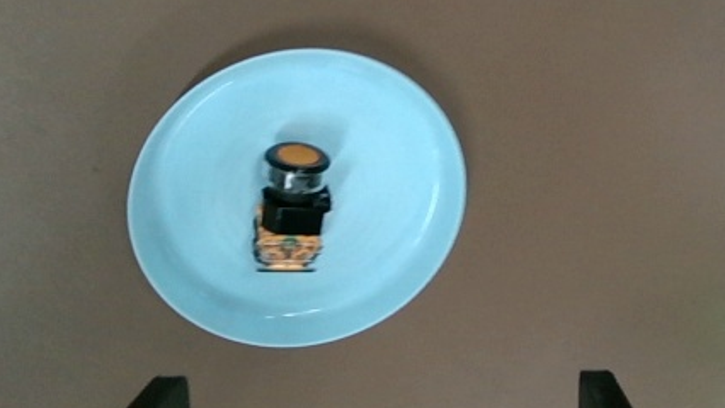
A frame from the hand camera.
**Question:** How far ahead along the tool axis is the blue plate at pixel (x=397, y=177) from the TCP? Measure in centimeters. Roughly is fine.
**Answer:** About 23 centimeters.

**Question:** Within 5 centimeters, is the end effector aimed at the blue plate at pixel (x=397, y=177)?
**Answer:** Yes.

